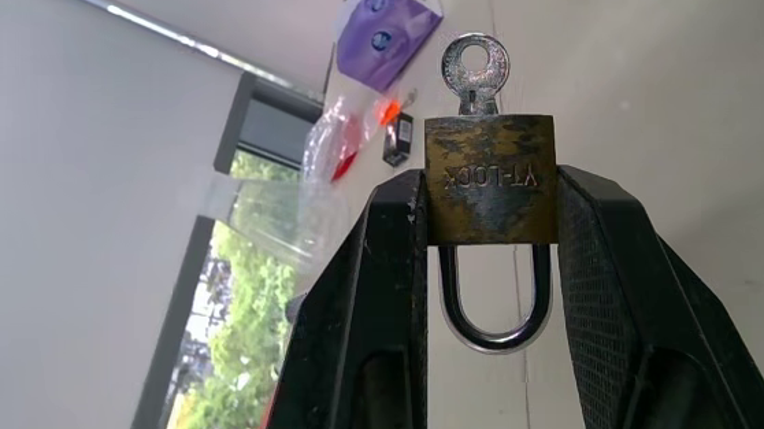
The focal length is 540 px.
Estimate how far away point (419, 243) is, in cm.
8.0
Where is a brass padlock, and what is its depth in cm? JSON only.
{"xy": [490, 162], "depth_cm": 9.6}
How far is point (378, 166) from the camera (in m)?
0.53
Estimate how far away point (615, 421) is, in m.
0.07
